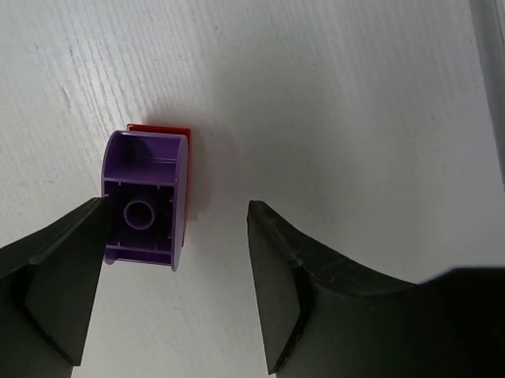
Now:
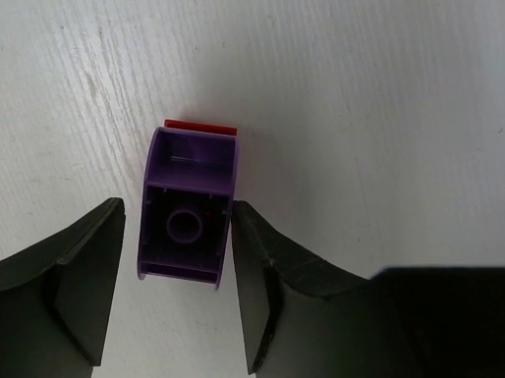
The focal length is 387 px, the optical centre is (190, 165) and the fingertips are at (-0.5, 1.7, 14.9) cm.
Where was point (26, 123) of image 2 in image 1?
[11, 133]
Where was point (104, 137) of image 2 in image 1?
[80, 143]
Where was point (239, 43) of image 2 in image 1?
[192, 53]
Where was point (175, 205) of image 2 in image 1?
[130, 196]
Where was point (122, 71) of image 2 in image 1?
[92, 83]
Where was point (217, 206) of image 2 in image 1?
[166, 196]
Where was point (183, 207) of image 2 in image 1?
[137, 198]
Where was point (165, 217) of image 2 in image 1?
[122, 207]
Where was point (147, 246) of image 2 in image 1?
[110, 234]
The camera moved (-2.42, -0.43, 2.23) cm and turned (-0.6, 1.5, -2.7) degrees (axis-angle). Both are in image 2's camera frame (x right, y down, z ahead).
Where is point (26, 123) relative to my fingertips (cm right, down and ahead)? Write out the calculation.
In image 1: (11, 133)
Lens distortion: small
Corrected for the turn = (11, 133) rotated by (0.6, -1.5, 2.7) degrees = (0, 120)
Parallax in x = 0 - 26 = -26 px
Pixels from centre = 0 - 190 = -190 px
Depth = (focal length · move right - pixels from centre · move ahead) / parallax = (387 · (-2.42) - (-190) · 2.23) / (-26) = (-936.54 - (-423.7)) / (-26) = -512.84 / (-26) = 19.7 cm
Right of the camera = (x - centre x) · depth / focal length = (26 - 190) · 19.7 / 387 = -8.3 cm
Down from the camera = (y - centre y) · depth / focal length = (123 - 165) · 19.7 / 387 = -2.1 cm
Offset = (right, down, depth) - fingertips = (-8.3, -2.1, 19.7) - (-0.5, 1.7, 14.9) = (-7.8, -3.8, 4.8) cm
If I closed now, would that point be between the fingertips? no
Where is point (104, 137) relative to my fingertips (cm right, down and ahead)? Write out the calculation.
In image 1: (80, 143)
Lens distortion: small
Corrected for the turn = (80, 143) rotated by (0.6, -1.5, 2.7) degrees = (70, 133)
Parallax in x = 70 - 104 = -34 px
Pixels from centre = 70 - 190 = -120 px
Depth = (focal length · move right - pixels from centre · move ahead) / parallax = (387 · (-2.42) - (-120) · 2.23) / (-34) = (-936.54 - (-267.6)) / (-34) = -668.94 / (-34) = 19.7 cm
Right of the camera = (x - centre x) · depth / focal length = (104 - 190) · 19.7 / 387 = -4.4 cm
Down from the camera = (y - centre y) · depth / focal length = (137 - 165) · 19.7 / 387 = -1.4 cm
Offset = (right, down, depth) - fingertips = (-4.4, -1.4, 19.7) - (-0.5, 1.7, 14.9) = (-3.9, -3.1, 4.8) cm
If I closed now, would that point be between the fingertips? no
